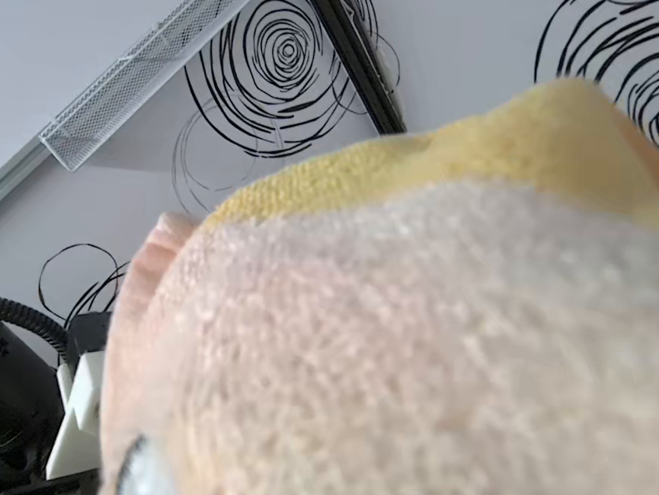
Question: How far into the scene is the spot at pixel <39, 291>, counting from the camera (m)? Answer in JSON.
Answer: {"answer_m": 0.690}

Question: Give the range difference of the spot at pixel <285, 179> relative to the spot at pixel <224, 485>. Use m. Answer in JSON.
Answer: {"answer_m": 0.025}

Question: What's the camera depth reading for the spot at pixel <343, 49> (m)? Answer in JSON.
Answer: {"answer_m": 0.891}

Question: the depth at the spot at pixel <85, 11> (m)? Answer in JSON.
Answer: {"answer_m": 0.663}

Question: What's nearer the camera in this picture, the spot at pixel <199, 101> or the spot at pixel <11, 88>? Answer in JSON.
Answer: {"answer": "spot at pixel <11, 88>"}

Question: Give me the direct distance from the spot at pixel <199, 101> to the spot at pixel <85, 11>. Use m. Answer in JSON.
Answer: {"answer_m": 0.197}

